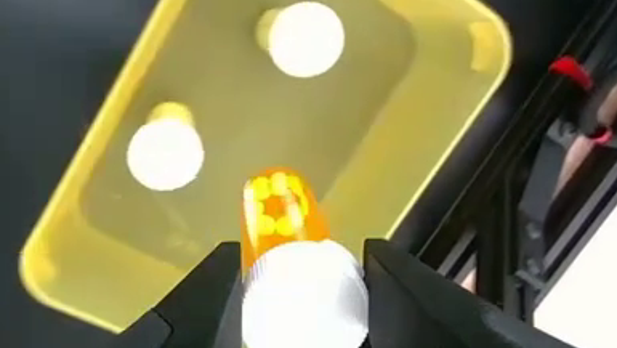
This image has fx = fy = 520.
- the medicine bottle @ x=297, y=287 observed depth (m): 0.101
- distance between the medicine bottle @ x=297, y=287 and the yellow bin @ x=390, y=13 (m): 0.189
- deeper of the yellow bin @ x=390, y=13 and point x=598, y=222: point x=598, y=222
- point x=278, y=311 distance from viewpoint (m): 0.101
